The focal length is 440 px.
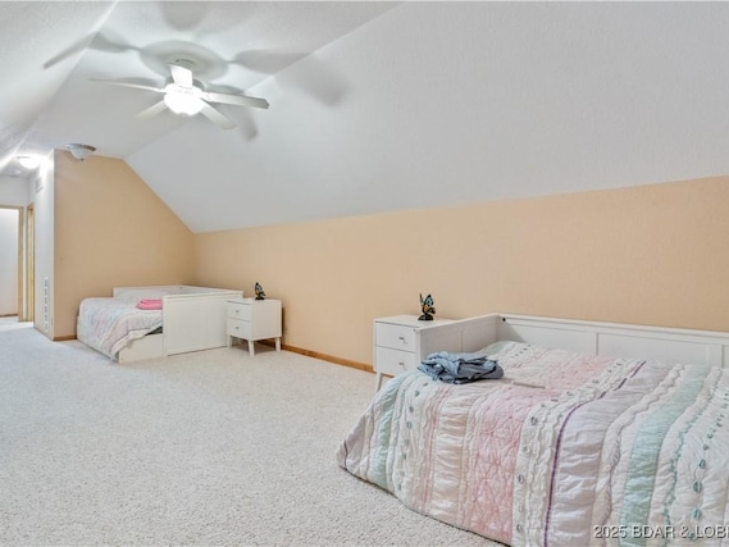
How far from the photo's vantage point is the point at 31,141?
202 inches

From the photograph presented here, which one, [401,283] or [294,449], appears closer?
[294,449]

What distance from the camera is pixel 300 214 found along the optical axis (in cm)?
489

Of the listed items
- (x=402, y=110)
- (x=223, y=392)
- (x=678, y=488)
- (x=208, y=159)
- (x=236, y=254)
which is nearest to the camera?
(x=678, y=488)

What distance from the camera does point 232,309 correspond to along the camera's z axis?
5.19 meters

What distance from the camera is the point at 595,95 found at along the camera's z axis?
2342 mm

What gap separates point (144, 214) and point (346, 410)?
4939 mm

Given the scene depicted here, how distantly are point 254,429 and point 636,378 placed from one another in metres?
2.24

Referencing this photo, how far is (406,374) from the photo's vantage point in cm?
230

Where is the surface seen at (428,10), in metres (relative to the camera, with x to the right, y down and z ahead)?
(0.34, -1.39, 2.32)

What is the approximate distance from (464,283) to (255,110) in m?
2.32

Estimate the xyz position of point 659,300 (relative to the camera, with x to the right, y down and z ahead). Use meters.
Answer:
(1.80, 0.16, 2.66)

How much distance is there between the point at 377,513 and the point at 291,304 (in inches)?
136

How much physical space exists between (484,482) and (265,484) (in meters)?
1.08

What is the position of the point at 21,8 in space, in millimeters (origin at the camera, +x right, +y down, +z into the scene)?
(-1373, -1061, 1753)

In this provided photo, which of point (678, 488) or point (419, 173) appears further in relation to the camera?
point (419, 173)

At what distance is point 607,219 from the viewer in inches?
111

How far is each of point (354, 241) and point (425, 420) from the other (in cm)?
265

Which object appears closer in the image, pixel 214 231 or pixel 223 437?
pixel 223 437

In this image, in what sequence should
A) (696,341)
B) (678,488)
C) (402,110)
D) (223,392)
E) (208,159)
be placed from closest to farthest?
(678,488)
(696,341)
(402,110)
(223,392)
(208,159)

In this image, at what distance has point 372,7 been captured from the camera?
7.77 feet

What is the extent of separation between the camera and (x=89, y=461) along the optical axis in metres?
2.42

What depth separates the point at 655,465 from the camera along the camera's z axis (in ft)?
4.68
